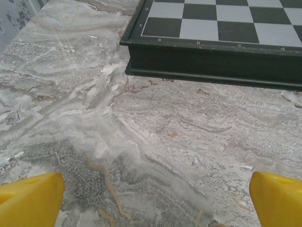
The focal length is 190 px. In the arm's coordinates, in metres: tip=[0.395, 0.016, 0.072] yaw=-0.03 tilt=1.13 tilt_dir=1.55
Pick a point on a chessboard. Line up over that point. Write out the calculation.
Chessboard: pixel (212, 52)
Where the gripper would land: (157, 208)
Error right in the picture ≈ 0.055 m
Error up in the picture ≈ 0.129 m
Picture right, in the arm's axes = (cos(yaw), sin(yaw)) = (cos(-0.03), sin(-0.03)) = (1.000, -0.030)
Picture up, in the arm's axes = (-sin(yaw), cos(yaw)) = (0.030, 1.000)
Move = error right * picture right + error up * picture up = 0.055 * (1.000, -0.030) + 0.129 * (0.030, 1.000) = (0.059, 0.127) m
New position = tip + move = (0.395, 0.016) + (0.059, 0.127) = (0.454, 0.143) m
Distance to move = sqrt(0.059^2 + 0.127^2) = 0.140 m
Already lined up (within 0.02 m)? 0.140 >= 0.02, so no
